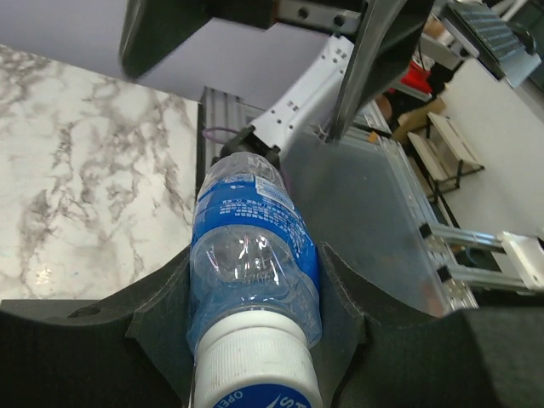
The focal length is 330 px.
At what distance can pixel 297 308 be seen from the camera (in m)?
0.10

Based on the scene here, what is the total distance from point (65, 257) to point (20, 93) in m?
0.31

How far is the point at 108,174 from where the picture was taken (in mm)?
514

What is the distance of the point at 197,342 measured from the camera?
0.09 m

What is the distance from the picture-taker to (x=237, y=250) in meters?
0.10

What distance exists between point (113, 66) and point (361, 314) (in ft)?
2.43

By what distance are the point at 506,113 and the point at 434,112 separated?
49.9cm

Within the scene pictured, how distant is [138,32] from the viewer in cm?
14.0

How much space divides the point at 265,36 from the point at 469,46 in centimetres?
36.7

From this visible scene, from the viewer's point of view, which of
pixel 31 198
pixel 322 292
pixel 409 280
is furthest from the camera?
pixel 409 280

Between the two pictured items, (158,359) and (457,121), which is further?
(457,121)

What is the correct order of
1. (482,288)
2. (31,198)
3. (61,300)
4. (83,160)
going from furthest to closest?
1. (482,288)
2. (83,160)
3. (31,198)
4. (61,300)

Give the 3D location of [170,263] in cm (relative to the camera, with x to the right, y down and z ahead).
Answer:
(-3.5, 2.0, 11.5)

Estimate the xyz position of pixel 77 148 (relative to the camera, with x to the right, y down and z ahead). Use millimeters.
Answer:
(-302, -86, 516)

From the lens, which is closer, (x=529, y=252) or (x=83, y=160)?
(x=83, y=160)

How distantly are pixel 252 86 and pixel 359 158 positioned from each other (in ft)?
1.07

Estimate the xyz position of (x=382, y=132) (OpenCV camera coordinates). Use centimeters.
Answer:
(33.8, -21.8, 101.6)

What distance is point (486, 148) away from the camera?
2297 mm

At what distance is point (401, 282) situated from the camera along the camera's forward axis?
649mm

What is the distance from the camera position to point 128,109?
0.62 meters

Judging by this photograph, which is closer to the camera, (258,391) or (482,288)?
(258,391)

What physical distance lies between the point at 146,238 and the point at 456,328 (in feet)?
1.59

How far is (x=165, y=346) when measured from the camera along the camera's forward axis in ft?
0.28
